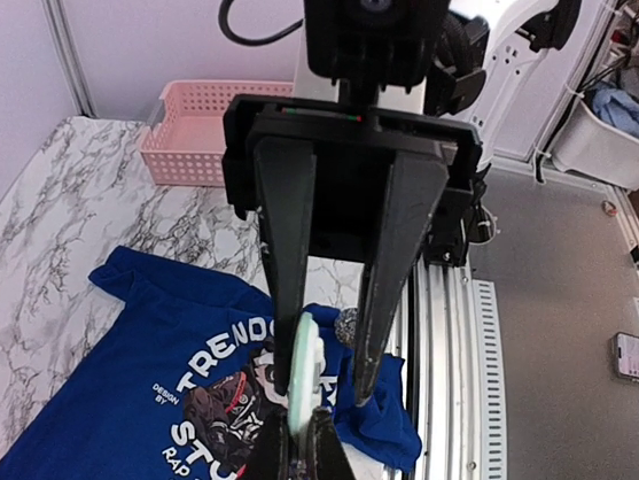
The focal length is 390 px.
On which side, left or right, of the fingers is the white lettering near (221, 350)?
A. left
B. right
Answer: A
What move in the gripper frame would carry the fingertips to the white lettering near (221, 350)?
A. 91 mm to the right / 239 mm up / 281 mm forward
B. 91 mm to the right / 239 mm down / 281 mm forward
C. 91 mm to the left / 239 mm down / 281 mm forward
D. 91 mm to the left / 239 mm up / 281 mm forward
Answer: C
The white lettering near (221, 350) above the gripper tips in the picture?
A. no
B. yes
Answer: B
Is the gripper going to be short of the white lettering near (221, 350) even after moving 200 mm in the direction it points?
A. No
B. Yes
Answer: B
